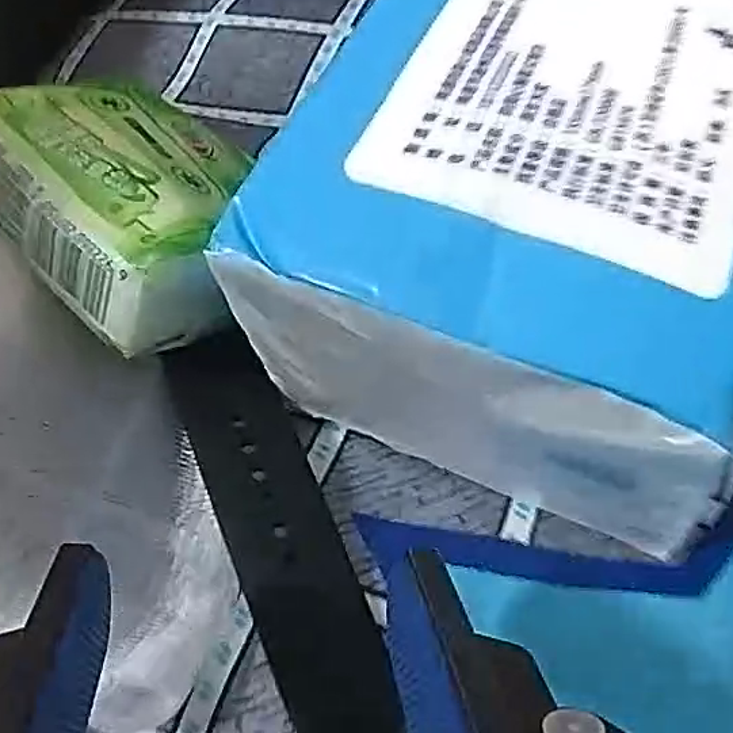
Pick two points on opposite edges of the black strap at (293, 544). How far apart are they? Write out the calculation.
True size: about 2.0 cm
Endpoints: (235, 566), (336, 528)
Size in pixels = sqrt((336 - 235)^2 + (566 - 528)^2) = 108 px
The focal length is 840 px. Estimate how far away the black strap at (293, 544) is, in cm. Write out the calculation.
Depth = focal length * true size / size in pixels = 840 * 2.0 / 108 = 15.6 cm
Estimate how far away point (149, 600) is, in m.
0.159
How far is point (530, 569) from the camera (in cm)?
14.6
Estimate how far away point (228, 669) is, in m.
0.148
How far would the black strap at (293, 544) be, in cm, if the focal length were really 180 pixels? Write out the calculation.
Depth = focal length * true size / size in pixels = 180 * 2.0 / 108 = 3.3 cm
